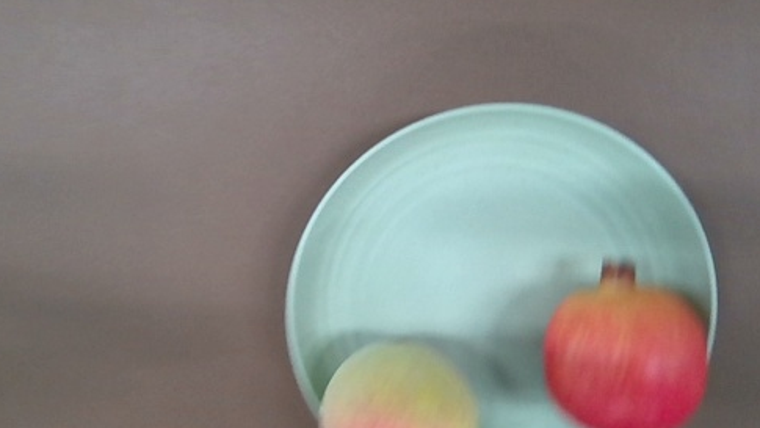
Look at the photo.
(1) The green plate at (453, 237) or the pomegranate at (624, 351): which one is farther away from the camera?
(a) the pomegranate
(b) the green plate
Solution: (b) the green plate
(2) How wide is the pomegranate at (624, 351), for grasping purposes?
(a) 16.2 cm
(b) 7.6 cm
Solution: (b) 7.6 cm
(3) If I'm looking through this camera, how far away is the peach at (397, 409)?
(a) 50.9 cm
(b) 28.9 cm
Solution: (b) 28.9 cm
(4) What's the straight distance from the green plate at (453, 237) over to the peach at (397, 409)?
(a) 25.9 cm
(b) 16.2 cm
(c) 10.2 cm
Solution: (c) 10.2 cm
